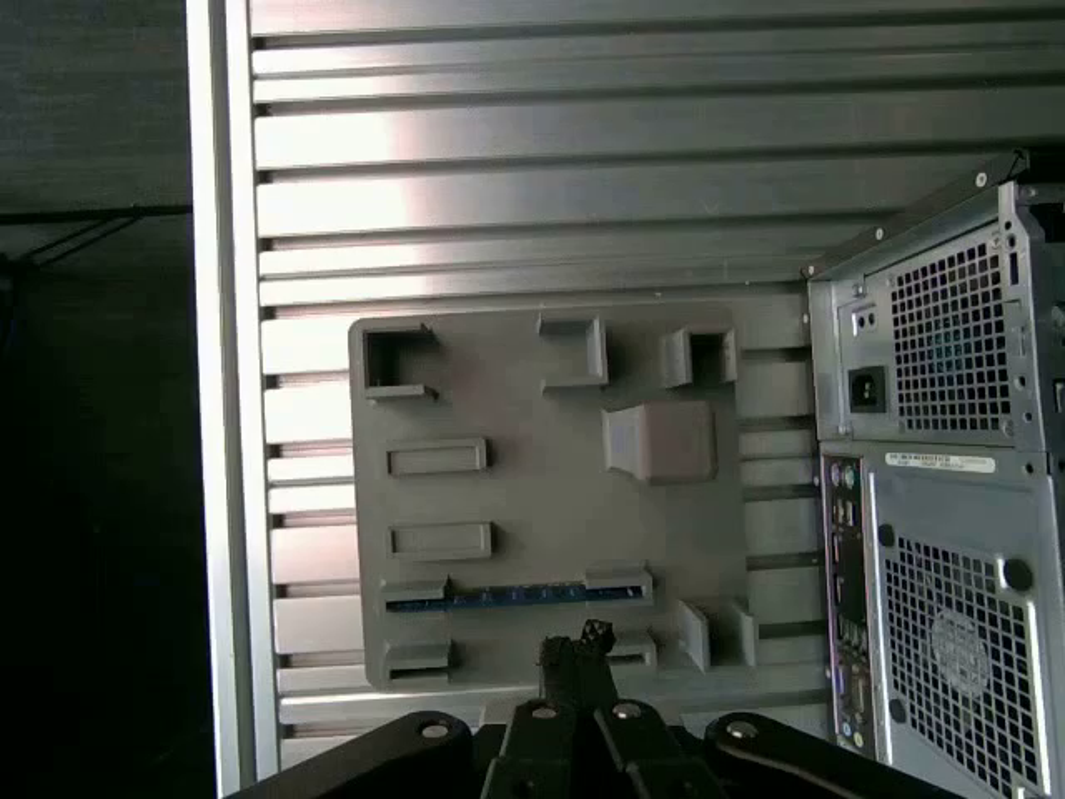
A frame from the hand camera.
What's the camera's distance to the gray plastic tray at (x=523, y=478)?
37.0 centimetres from the camera.
